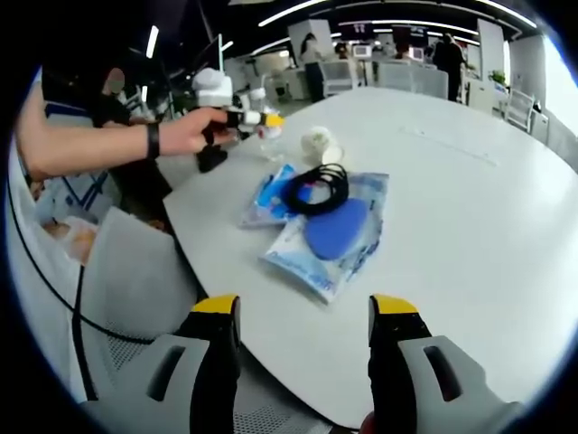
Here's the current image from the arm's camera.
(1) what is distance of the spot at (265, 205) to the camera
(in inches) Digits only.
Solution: 11.2
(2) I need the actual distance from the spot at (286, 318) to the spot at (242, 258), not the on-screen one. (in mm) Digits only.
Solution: 115
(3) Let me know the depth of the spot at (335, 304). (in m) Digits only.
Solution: 0.194
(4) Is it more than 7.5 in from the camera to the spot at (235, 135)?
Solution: Yes.
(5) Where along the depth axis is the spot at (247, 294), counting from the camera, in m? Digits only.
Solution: 0.226
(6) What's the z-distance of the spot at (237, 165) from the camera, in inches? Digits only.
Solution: 19.2
